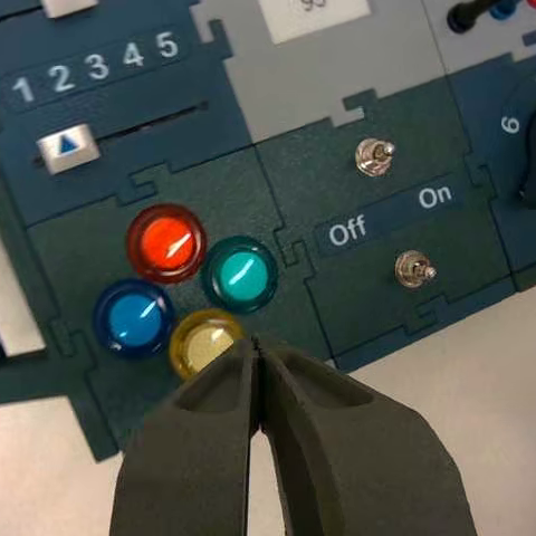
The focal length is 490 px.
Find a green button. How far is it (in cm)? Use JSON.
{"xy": [242, 274], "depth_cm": 19.7}
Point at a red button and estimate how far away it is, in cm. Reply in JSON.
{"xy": [166, 233], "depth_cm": 19.1}
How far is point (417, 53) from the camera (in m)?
0.220
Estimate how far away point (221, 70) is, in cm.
20.2
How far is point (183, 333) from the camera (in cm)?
20.0
